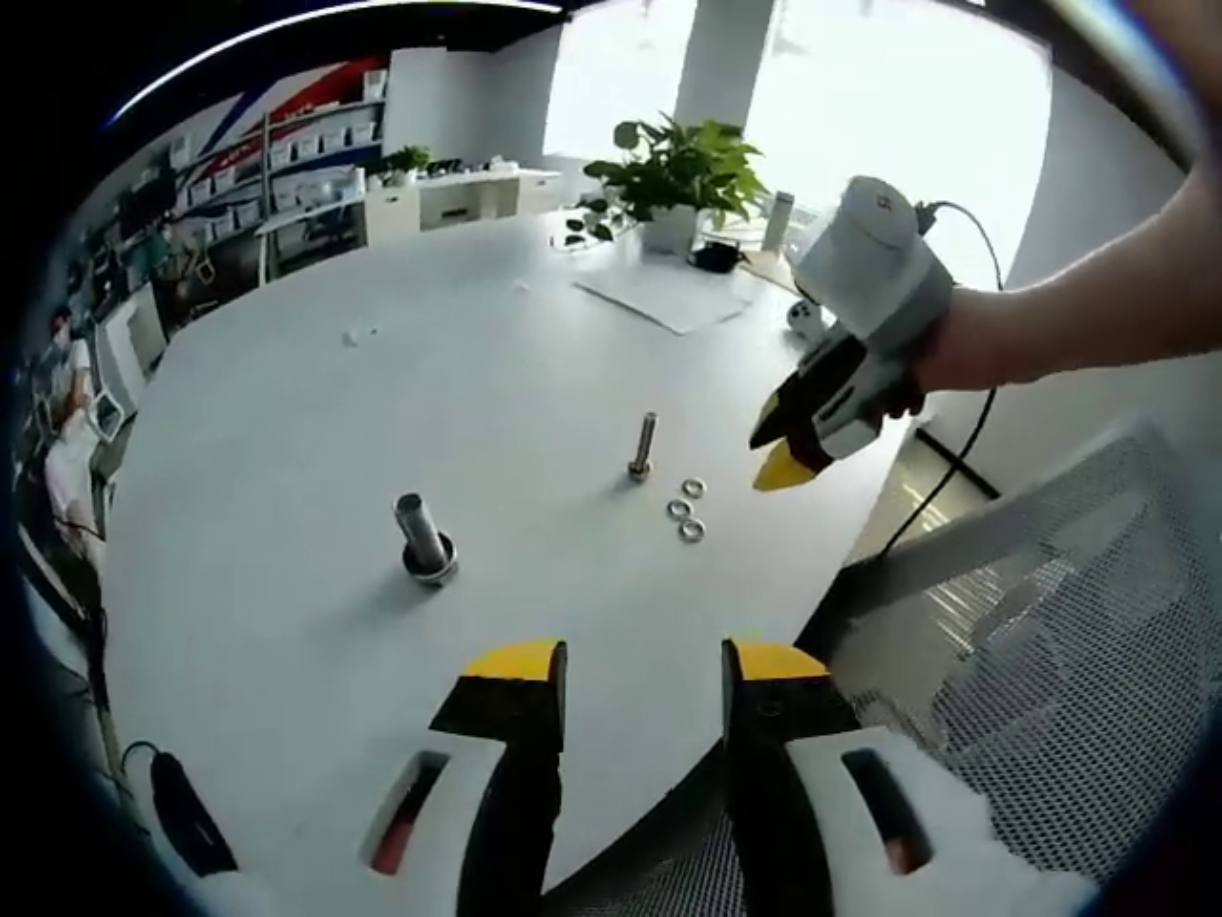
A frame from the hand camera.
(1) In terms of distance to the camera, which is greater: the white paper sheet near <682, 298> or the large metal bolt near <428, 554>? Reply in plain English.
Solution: The white paper sheet sits farther back.
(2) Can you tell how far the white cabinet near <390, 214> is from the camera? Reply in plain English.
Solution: It's 2051 mm away.
